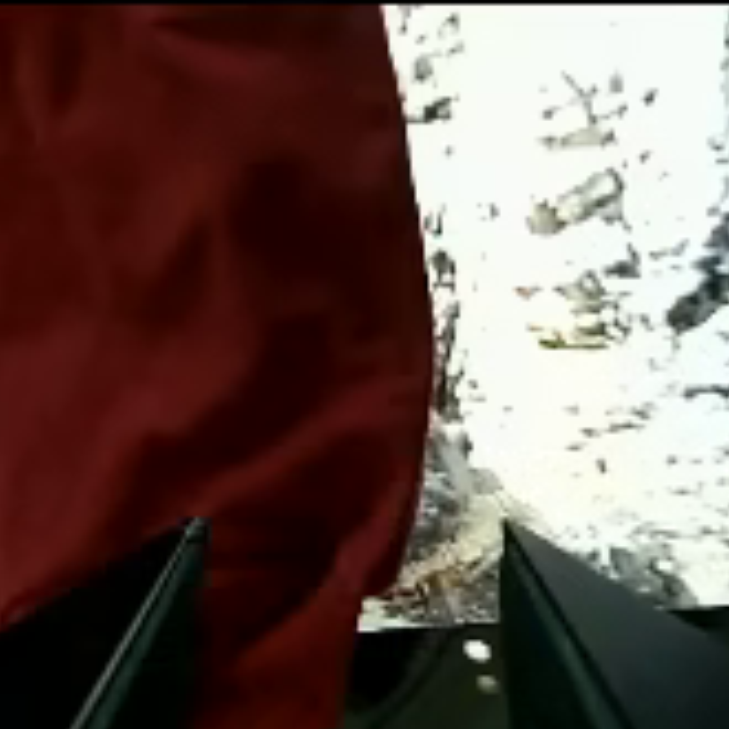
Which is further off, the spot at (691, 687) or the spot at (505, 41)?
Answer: Comparing the spot at (505, 41) and the spot at (691, 687), the more distant object is the spot at (505, 41).
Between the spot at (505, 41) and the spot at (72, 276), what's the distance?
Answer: The distance from the spot at (505, 41) to the spot at (72, 276) is 16 centimeters.
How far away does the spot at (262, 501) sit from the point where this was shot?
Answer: In camera coordinates, the spot at (262, 501) has a depth of 31 centimeters.
